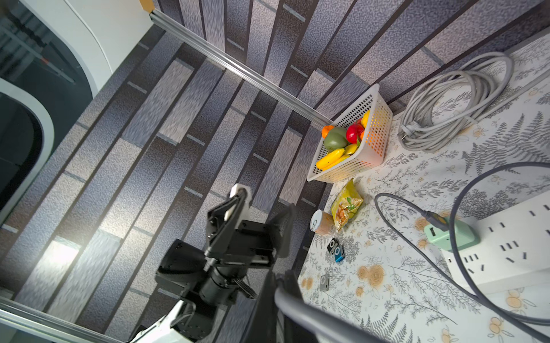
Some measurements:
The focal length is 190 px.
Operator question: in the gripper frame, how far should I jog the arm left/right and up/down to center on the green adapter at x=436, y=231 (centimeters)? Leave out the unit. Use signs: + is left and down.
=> -22.8, 10.8
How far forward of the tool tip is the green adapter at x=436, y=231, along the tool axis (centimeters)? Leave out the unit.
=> 15.3
